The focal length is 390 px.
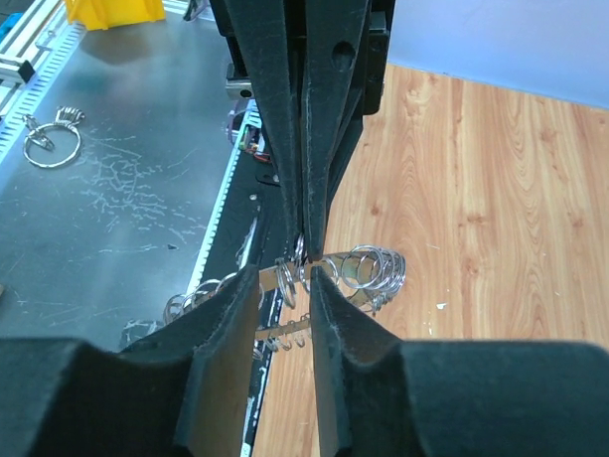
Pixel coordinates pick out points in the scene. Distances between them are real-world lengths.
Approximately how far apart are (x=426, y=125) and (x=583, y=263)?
0.345 meters

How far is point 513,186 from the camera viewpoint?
673 mm

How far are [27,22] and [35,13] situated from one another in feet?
0.090

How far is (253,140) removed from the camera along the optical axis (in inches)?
25.59

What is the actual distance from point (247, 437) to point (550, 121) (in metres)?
0.775

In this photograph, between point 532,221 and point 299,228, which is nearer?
point 299,228

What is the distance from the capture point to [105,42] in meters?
0.715

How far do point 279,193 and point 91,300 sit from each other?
1.000 feet

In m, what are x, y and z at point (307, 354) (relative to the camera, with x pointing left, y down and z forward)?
(-0.004, 0.166, 0.512)

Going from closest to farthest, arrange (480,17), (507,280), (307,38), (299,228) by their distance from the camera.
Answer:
(307,38), (299,228), (507,280), (480,17)

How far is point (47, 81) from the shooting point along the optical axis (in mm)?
659

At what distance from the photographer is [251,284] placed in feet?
0.416

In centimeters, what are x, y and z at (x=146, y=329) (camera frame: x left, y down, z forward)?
(20.6, 13.2, 50.1)

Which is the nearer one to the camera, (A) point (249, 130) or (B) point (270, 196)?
(B) point (270, 196)

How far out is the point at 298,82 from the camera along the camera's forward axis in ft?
0.463

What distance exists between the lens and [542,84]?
81.5 cm

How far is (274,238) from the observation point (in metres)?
0.578
